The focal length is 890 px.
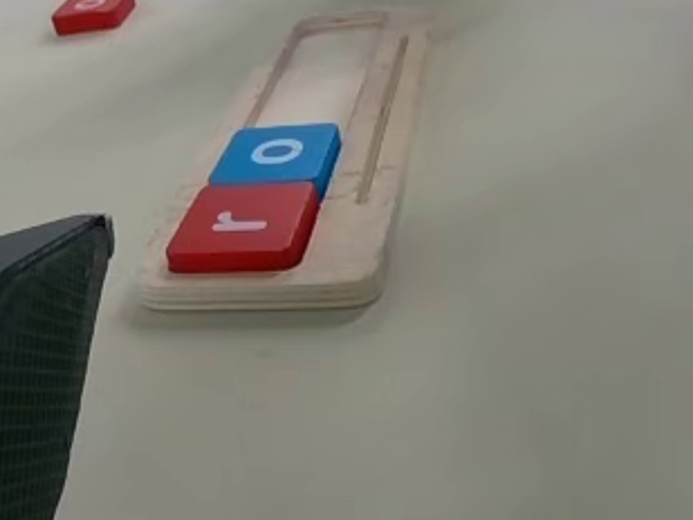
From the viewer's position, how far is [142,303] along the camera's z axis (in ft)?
0.650

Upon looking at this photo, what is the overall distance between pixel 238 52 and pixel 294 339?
0.164 meters

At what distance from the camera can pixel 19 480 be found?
0.076 metres

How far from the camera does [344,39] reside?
29.8 centimetres

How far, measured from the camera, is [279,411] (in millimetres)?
165

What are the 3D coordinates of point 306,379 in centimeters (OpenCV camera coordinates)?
(-0.8, 2.3, 17.1)

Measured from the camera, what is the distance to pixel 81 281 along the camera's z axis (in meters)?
0.094

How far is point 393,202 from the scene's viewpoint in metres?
0.206

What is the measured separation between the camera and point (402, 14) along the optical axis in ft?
0.988

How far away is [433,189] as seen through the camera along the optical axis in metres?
0.219

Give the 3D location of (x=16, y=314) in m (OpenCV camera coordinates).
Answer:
(-0.028, 0.005, 0.075)

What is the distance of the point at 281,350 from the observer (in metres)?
0.180

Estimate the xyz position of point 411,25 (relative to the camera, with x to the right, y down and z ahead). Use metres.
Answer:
(0.022, -0.079, 0.290)

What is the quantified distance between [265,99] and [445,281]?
4.21 inches
